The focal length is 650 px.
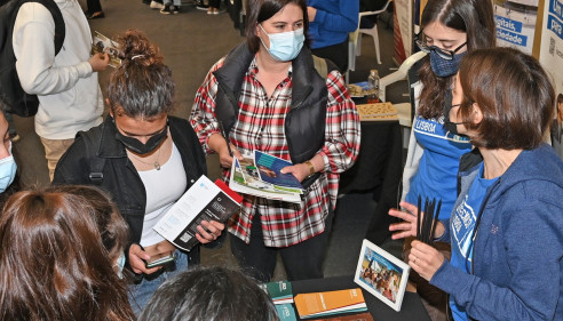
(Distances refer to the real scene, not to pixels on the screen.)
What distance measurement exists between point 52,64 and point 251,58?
112 cm

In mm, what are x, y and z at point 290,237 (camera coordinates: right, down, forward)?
(38, 340, 2853)

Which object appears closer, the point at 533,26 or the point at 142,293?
the point at 142,293

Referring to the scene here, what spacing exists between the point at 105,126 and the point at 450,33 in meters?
1.40

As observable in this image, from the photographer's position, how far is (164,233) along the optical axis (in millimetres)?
2332

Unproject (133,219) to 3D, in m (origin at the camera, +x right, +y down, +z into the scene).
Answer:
(-0.56, 0.22, 2.42)

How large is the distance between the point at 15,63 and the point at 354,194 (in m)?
2.66

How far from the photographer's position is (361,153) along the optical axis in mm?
4346

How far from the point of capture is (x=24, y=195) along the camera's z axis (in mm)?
1526

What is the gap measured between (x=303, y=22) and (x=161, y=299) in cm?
173

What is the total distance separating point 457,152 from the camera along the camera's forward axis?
8.49 ft

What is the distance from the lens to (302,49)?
2.73 m

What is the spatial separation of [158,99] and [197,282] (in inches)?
43.9

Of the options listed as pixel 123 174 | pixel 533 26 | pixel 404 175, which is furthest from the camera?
pixel 533 26

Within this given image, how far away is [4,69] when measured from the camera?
3.31 m

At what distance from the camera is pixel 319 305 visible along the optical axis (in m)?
2.30

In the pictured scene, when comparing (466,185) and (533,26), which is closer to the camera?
(466,185)

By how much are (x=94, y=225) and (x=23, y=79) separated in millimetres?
1913

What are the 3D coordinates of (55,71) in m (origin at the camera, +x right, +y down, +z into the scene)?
(-1.14, -0.45, 3.26)

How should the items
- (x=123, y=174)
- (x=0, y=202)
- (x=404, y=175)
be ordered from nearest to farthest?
(x=0, y=202) → (x=123, y=174) → (x=404, y=175)

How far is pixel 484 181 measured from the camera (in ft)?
6.34

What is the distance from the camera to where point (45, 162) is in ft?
18.1

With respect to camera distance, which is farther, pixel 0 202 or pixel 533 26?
pixel 533 26
